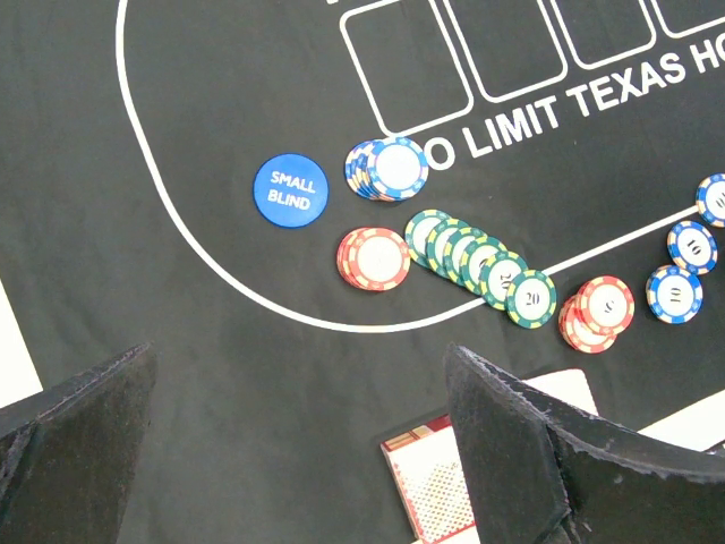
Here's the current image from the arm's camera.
Prompt: How wide should I open the fingers to get around the blue button, in centimetres?
Response: roughly 4.9cm

Prompt: Find the distance between the blue button and the camera. (in centimetres)
Response: roughly 31.6cm

